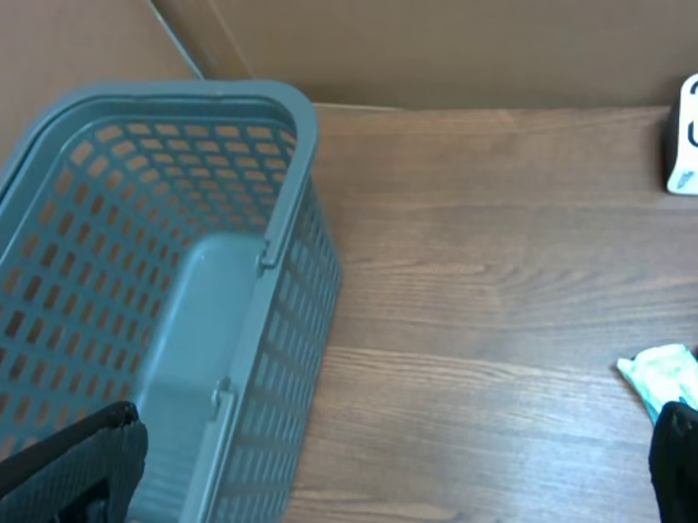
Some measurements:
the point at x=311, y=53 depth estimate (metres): 0.72
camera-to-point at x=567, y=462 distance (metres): 0.48
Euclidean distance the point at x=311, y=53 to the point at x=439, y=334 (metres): 0.46
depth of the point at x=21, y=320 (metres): 0.46
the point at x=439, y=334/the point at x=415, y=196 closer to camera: point at x=439, y=334
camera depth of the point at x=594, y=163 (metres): 0.61
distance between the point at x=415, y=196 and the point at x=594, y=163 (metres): 0.24
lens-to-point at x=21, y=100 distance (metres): 0.55
